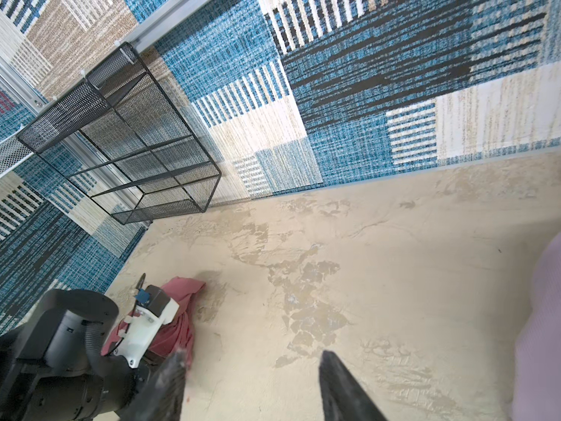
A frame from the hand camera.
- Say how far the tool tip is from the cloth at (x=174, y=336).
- 15.3 inches
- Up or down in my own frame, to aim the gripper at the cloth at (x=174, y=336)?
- down
